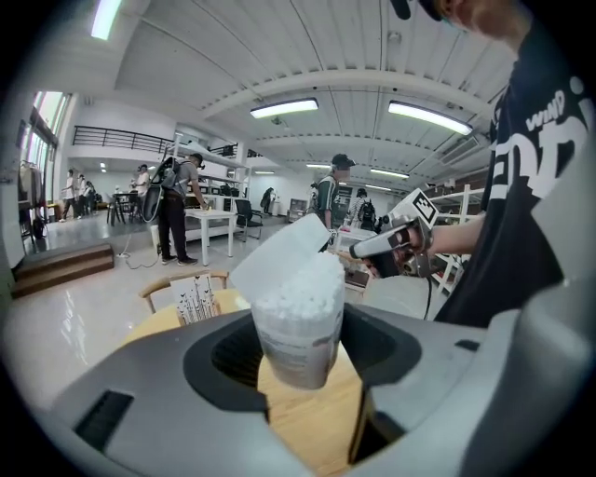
Q1. For this image, is the camera closer to the spot at (317, 131) or not, when compared with the spot at (224, 260)? (Y/N)
A1. N

Q2. For this image, is the camera closer to the spot at (256, 135) or not, when compared with the spot at (410, 216)? (Y/N)
A2. N

Q3. For this image, is the camera closer to the spot at (420, 174) or not, when compared with the spot at (217, 125)? (Y/N)
A3. N

